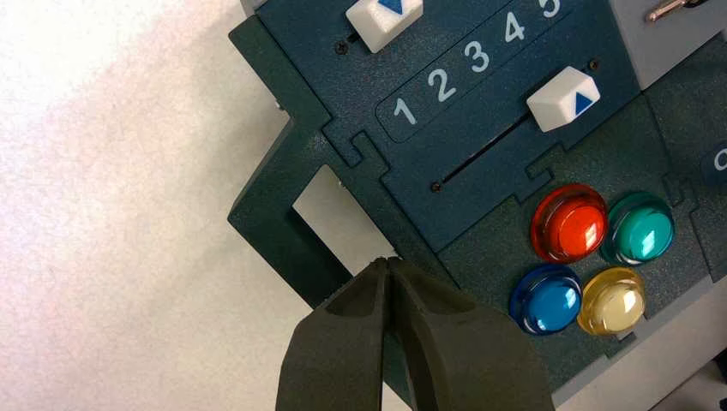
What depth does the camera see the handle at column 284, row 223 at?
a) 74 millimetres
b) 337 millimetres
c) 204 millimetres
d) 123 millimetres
d
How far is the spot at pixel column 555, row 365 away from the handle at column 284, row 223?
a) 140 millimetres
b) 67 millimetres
a
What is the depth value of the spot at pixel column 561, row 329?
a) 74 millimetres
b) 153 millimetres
b
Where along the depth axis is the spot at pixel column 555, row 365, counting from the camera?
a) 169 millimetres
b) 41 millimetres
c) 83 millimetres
a
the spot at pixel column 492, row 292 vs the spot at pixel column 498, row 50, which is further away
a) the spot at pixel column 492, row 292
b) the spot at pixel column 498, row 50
a
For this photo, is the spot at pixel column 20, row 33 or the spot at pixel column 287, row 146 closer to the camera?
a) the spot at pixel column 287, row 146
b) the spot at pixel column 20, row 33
a
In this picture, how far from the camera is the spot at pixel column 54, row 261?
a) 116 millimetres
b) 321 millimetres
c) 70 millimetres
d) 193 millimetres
d
